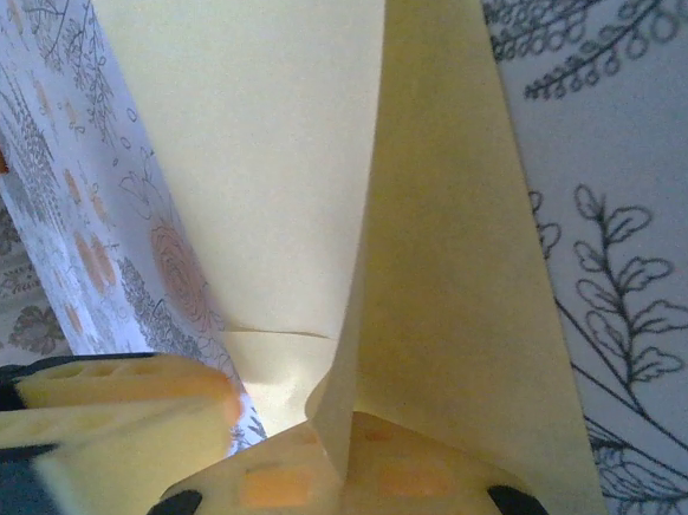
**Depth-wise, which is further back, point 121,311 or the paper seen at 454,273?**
Point 121,311.

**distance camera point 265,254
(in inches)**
4.1 inches.

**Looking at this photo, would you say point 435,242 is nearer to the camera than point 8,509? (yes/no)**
Yes.

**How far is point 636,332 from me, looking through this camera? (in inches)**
1.9 inches.

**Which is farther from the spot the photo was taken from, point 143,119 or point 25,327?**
Point 25,327.

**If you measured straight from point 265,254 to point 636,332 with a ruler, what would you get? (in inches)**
2.9 inches.

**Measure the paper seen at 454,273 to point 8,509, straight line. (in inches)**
3.8 inches.

